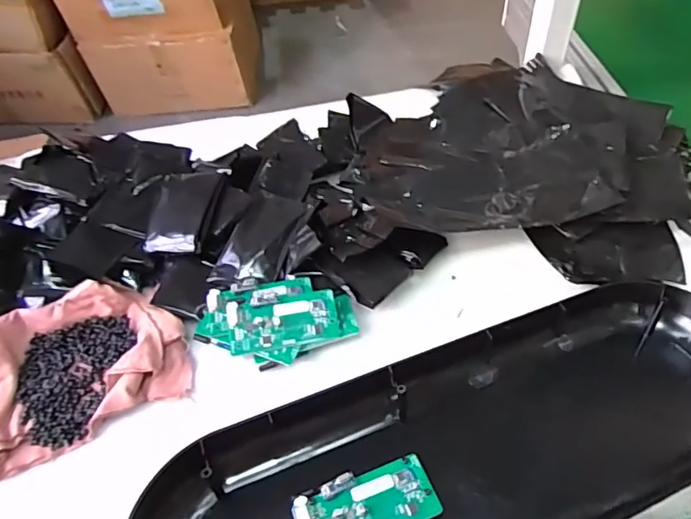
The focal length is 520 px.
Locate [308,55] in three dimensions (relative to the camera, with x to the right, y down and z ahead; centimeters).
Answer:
(-14.5, -89.7, 244.1)

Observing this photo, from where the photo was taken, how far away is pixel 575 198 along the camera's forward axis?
518 mm

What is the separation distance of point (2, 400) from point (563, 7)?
71.0 centimetres

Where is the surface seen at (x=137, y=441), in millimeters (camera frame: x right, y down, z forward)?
(-165, 148, 434)

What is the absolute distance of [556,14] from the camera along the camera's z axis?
63.9 centimetres

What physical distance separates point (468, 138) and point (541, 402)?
1.078 ft

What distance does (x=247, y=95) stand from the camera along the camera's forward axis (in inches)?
82.33

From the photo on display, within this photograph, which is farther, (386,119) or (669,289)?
(386,119)

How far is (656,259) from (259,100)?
186.4cm

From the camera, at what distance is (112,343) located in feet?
1.580

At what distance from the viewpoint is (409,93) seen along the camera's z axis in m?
0.704

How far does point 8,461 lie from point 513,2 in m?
0.979

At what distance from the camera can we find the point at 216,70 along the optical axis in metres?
2.000

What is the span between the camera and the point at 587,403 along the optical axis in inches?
23.77

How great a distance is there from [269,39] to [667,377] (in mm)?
2438

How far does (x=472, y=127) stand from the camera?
2.047 feet

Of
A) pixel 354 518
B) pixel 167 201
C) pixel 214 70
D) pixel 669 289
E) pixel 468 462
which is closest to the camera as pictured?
pixel 354 518

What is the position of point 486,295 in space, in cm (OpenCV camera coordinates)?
(13.8, 3.5, 49.2)

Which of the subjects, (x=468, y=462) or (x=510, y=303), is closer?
(x=510, y=303)

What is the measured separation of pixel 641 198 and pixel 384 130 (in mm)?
293

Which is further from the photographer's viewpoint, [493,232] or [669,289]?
[493,232]

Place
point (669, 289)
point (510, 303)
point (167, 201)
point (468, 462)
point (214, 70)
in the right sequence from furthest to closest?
1. point (214, 70)
2. point (468, 462)
3. point (167, 201)
4. point (510, 303)
5. point (669, 289)

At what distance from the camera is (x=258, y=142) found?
635mm
